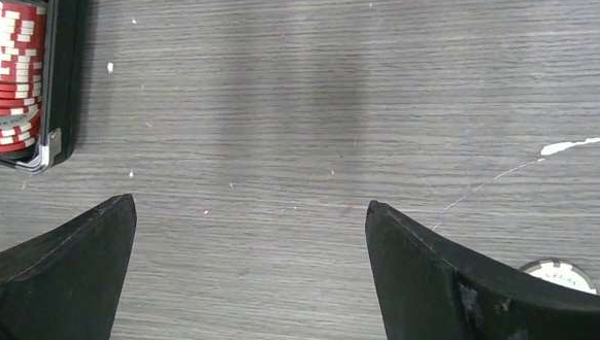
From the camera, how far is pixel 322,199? 24.3cm.
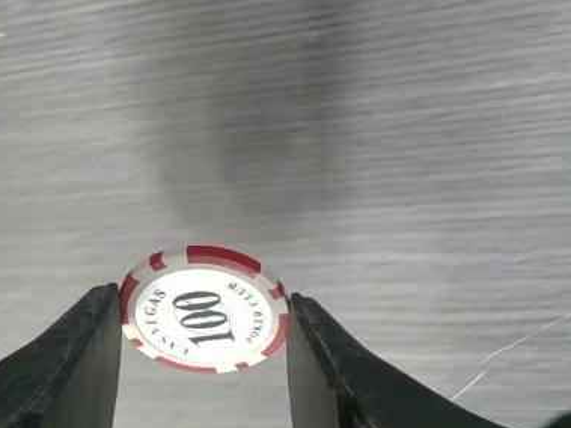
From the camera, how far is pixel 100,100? 16.4cm.
